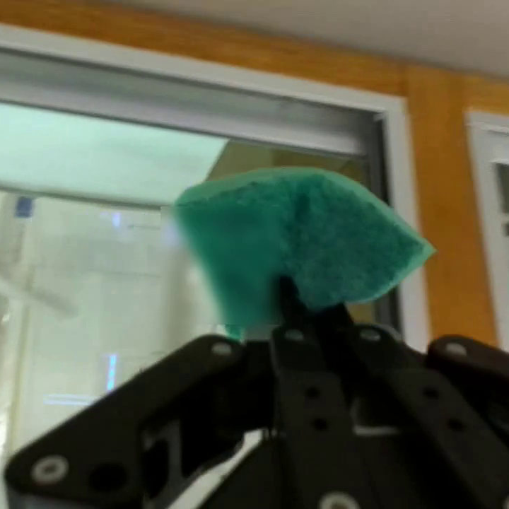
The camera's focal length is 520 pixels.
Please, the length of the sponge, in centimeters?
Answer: Roughly 6.0 cm.
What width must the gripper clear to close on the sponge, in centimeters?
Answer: Roughly 4.3 cm.
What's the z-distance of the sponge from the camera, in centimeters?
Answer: Roughly 15.3 cm.
